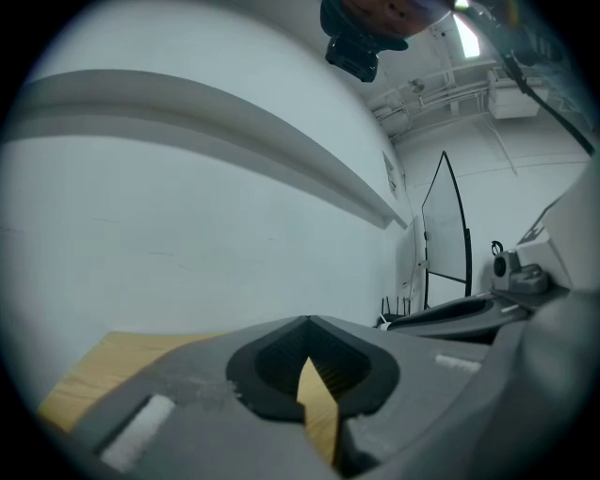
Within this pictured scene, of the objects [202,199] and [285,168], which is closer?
[202,199]

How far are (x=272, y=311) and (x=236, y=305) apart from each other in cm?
14.5

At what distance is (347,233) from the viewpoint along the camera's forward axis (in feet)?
2.897

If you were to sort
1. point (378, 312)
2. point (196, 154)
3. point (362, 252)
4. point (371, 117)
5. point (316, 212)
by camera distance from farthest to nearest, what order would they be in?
point (371, 117) → point (378, 312) → point (362, 252) → point (316, 212) → point (196, 154)

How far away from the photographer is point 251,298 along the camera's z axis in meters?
0.466

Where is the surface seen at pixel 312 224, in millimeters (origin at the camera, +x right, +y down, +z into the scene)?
(60, -76, 688)

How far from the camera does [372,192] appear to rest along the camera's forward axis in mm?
916

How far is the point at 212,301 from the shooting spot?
382mm

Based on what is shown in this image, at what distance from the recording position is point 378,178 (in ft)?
3.273

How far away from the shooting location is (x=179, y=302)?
1.048 feet

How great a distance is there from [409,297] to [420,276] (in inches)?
12.71

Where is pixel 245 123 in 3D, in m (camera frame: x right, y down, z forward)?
(-0.203, -0.432, 0.423)

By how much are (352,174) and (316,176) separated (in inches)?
8.36

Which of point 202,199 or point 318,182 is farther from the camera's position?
point 318,182

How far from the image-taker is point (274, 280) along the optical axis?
530mm

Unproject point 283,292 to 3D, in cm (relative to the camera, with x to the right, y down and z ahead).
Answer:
(-6.5, 21.1, 55.1)

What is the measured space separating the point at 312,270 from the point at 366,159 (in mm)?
882

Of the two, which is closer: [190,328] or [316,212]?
[190,328]

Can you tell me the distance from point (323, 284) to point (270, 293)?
0.985 ft

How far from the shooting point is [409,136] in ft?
5.560

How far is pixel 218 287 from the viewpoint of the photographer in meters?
0.399

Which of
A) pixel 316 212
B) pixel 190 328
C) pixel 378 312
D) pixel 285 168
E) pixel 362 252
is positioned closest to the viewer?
pixel 190 328

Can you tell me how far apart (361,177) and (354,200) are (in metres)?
0.246
